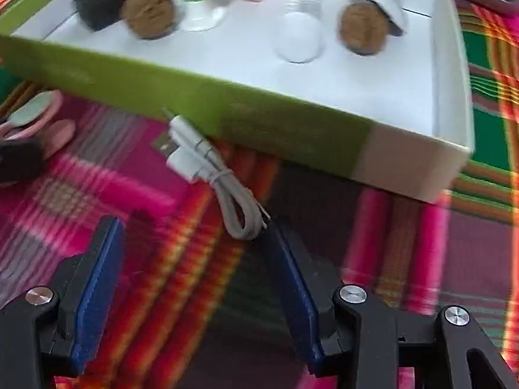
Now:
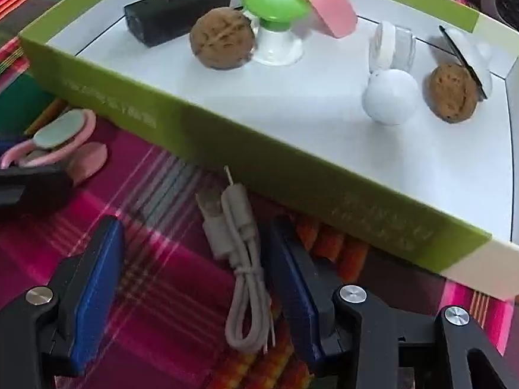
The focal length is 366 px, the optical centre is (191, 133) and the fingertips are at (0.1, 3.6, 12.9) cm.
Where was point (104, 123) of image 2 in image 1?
[68, 99]
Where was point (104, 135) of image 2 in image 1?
[71, 112]
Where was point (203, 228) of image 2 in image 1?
[167, 165]
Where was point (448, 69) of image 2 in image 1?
[352, 7]
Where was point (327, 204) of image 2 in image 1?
[246, 128]
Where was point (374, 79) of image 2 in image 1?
[278, 24]
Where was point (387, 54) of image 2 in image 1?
[292, 4]
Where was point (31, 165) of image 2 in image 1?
[8, 140]
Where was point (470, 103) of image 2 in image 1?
[378, 34]
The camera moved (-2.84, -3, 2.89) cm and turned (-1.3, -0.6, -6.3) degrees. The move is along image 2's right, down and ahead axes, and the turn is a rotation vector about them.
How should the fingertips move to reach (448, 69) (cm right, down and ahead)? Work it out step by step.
Same point in image 1: (352, 7)
Lens distortion: too large to triangulate
Estimated depth ≈ 14.1 cm
Right of the camera ≈ 12.2 cm
Down from the camera ≈ -3.0 cm
Offset = (right, down, depth) − fingertips = (12.2, -3.0, 14.1) − (0.1, 3.6, 12.9) = (12.1, -6.6, 1.2) cm
Between the fingers? no
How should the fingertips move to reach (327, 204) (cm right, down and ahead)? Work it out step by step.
Same point in image 1: (246, 128)
Lens distortion: too large to triangulate
Estimated depth ≈ 11.3 cm
Right of the camera ≈ 4.5 cm
Down from the camera ≈ 2.3 cm
Offset = (right, down, depth) − fingertips = (4.5, 2.3, 11.3) − (0.1, 3.6, 12.9) = (4.4, -1.3, -1.6) cm
Between the fingers? maybe
